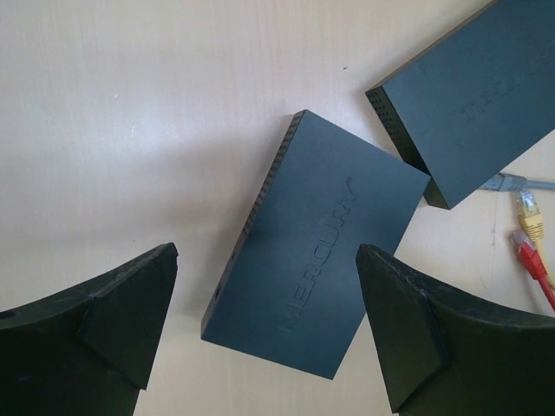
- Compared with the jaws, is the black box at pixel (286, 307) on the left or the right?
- To line up with the black box at pixel (286, 307), the gripper must shift right.
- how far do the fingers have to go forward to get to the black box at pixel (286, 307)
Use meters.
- Depth-wise, along the approach, the black box at pixel (286, 307) lies in front of the fingers by 0.010 m.
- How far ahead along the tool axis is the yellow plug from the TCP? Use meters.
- The forward offset of the yellow plug from the gripper's fingertips along the gripper's pointing direction is 0.083 m.
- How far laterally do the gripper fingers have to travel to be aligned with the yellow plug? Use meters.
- The lateral offset of the yellow plug from the gripper fingertips is 0.207 m to the right.
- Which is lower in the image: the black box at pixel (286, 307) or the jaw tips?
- In the image, the black box at pixel (286, 307) appears lower than the jaw tips.
